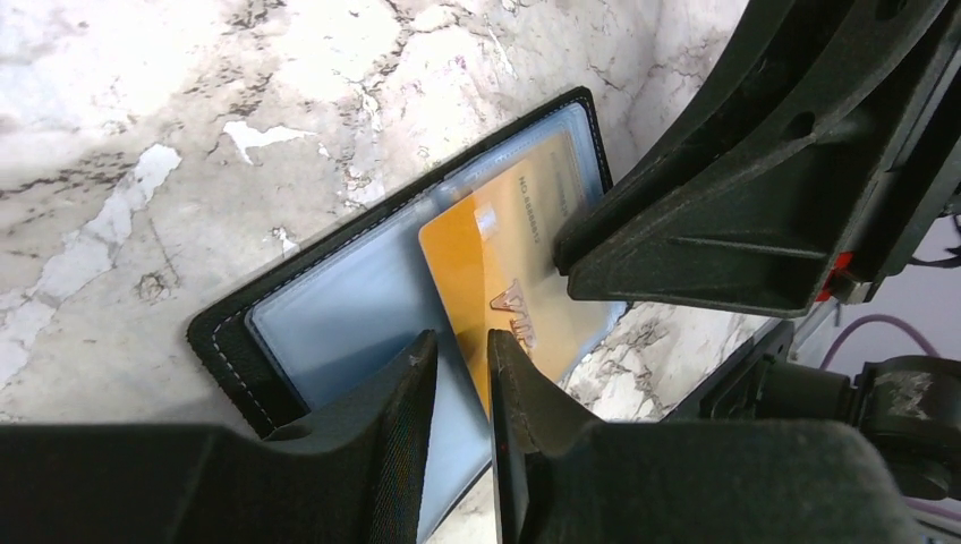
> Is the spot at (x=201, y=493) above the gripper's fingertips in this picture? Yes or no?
No.
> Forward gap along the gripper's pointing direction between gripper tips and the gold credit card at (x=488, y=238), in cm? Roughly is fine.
3
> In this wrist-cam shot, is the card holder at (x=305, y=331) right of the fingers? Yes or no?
No.
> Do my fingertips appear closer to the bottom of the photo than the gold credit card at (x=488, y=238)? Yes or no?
Yes.
